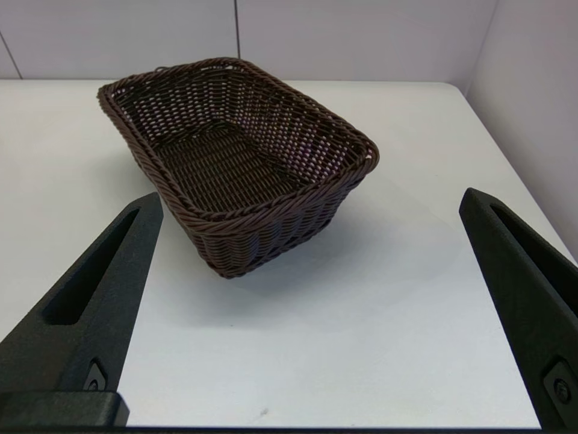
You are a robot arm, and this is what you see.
| estimated depth of the surface at column 292, row 353 | 31.7 cm |
| camera-to-dark brown basket at column 232, row 150 distance | 51.3 cm |
| the surface at column 218, row 103 distance from lens | 54.1 cm |
| the surface at column 50, row 223 range from camera | 42.5 cm |
| distance camera to the surface at column 462, row 363 | 31.4 cm |
| camera depth of the surface at column 533, row 32 | 52.5 cm |
